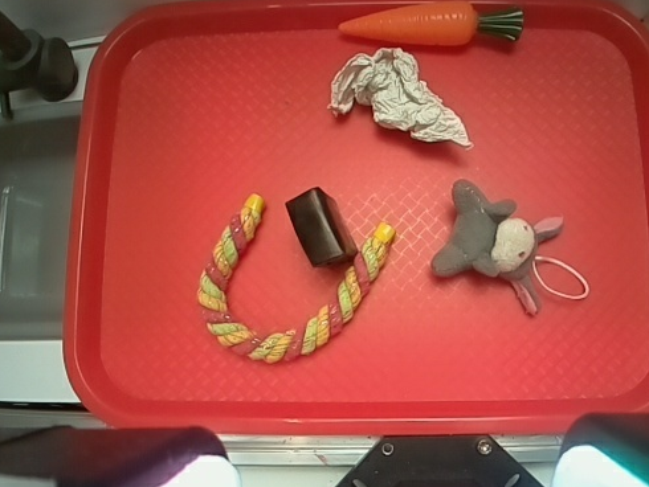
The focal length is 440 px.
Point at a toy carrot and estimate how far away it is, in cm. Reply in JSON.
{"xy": [429, 25], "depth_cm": 30.1}
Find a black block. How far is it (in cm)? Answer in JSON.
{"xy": [319, 226], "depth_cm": 26.5}
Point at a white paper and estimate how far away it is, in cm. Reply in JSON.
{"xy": [396, 94], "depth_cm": 29.4}
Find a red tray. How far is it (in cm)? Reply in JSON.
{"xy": [176, 94], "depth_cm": 31.4}
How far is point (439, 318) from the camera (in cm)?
29.6
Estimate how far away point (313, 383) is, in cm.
29.3
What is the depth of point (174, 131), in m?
0.31
